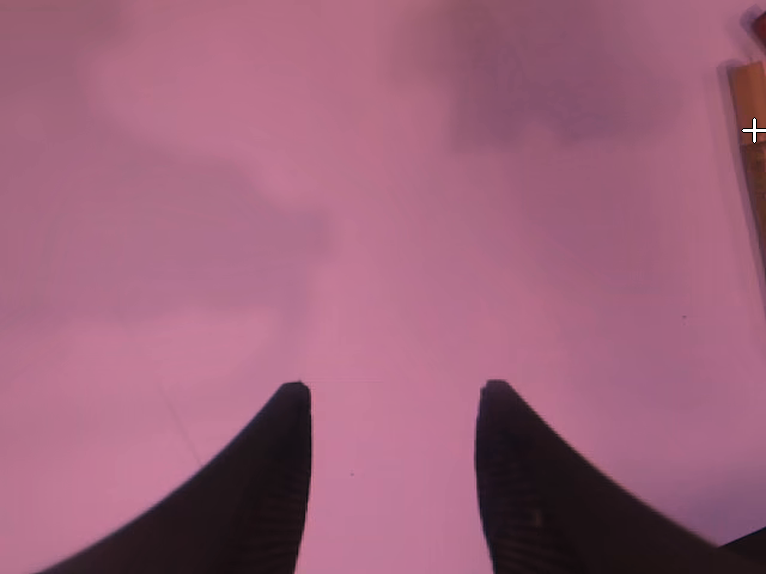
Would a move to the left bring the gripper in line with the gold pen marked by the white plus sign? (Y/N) N.
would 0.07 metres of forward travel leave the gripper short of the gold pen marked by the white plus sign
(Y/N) Y.
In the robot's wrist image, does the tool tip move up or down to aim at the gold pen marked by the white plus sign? up
